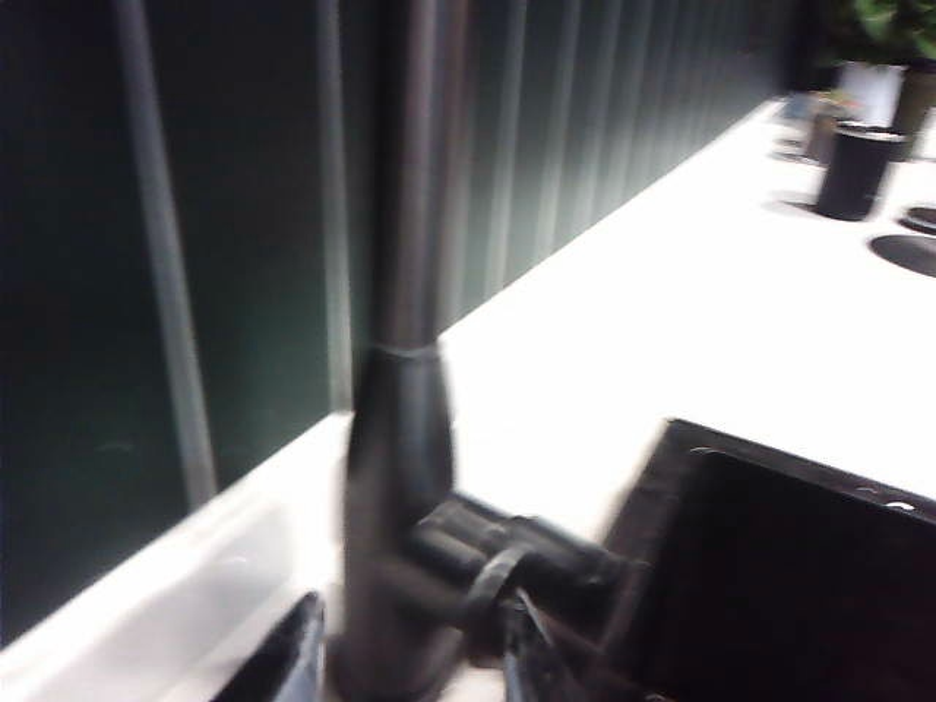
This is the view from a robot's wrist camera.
Distance from the end of the fingers to the blurred faucet located at [398, 440], please.
=> The blurred faucet located at [398, 440] is 9.4 centimetres away.
